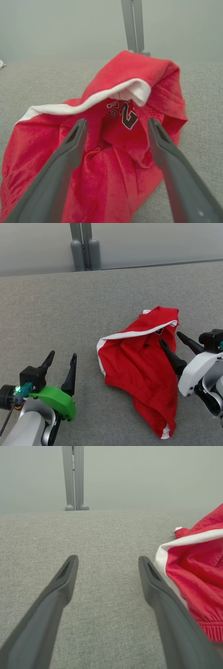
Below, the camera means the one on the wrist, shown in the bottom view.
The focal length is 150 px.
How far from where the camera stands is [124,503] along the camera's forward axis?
0.74 meters

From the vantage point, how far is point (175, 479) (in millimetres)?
738

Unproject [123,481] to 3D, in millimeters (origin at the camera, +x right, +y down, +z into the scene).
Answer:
(53, -341, 661)

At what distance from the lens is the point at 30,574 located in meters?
0.19

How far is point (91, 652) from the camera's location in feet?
0.47

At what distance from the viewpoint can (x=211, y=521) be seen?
0.20 m

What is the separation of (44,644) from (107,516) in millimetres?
313

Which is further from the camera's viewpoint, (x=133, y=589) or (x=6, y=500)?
(x=6, y=500)

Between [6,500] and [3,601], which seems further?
[6,500]

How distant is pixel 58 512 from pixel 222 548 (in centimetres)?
31.9

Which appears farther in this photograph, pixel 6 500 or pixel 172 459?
pixel 172 459

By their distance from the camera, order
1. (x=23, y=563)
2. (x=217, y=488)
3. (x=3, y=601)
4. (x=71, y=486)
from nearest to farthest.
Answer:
(x=3, y=601)
(x=23, y=563)
(x=71, y=486)
(x=217, y=488)

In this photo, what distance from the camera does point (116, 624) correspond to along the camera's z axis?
6.38 inches

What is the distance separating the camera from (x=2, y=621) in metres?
0.15

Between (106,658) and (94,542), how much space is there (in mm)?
169

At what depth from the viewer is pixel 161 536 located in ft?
0.96

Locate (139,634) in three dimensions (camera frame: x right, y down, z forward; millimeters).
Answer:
(28, 79, 158)

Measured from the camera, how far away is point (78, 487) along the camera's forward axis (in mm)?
619

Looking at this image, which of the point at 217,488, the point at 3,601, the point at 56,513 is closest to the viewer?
the point at 3,601

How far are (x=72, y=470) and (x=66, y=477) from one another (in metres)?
0.03

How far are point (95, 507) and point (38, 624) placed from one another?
698mm

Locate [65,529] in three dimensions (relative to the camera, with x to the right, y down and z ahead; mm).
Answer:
(-87, -54, 280)

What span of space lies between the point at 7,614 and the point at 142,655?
143 millimetres
